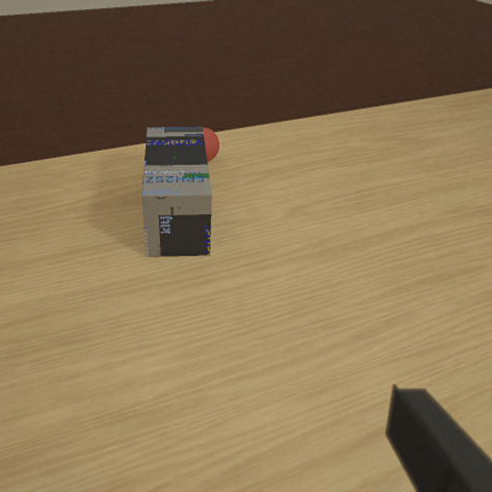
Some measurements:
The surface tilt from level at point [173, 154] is 0°.
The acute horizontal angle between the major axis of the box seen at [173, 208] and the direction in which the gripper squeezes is 88°.
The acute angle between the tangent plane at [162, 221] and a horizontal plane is 90°.
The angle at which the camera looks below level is 38°.
